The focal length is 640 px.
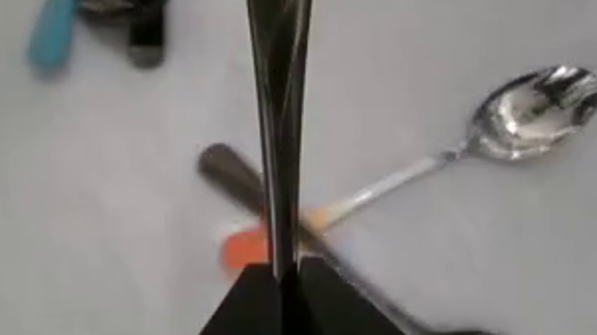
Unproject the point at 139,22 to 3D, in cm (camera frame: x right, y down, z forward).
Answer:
(-7.2, -6.6, 28.5)

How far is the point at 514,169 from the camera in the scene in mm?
297

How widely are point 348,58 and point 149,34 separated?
0.303 feet

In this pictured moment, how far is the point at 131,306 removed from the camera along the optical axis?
0.252 meters

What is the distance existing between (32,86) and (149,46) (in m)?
0.057

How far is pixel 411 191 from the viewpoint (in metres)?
0.287

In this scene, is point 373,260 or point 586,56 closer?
point 373,260

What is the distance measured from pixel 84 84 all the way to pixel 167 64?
0.039 meters

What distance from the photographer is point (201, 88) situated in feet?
0.956

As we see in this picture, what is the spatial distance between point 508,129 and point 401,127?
0.154ft

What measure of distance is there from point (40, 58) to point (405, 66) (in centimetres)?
16.9

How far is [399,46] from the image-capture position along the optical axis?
312mm

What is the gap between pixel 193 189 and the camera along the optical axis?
0.897 ft

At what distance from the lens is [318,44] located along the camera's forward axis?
30.7 cm

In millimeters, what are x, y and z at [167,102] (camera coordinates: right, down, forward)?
(-60, -30, 287)

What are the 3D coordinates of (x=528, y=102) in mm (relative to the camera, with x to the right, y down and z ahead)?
(99, -29, 302)

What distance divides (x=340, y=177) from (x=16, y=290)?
144mm

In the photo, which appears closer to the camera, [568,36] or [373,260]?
[373,260]

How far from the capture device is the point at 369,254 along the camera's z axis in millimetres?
274

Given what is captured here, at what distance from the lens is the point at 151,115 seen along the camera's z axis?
11.14 inches
